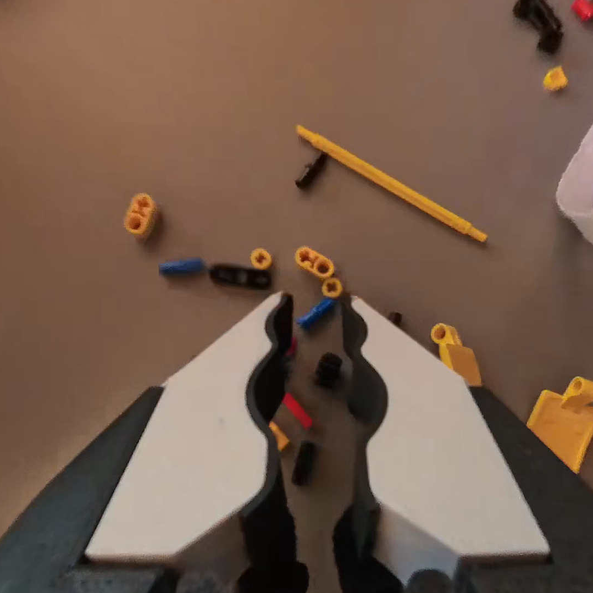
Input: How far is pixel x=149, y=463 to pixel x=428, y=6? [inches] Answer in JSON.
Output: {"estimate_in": 8.3}
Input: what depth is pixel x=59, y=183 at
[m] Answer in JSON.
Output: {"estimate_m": 0.182}
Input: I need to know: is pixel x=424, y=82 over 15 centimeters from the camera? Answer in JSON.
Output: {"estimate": true}
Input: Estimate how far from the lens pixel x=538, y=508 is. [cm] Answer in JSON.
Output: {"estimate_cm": 6.3}
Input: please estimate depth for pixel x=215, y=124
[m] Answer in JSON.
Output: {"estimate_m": 0.188}
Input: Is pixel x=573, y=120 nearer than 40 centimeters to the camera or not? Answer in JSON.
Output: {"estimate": true}
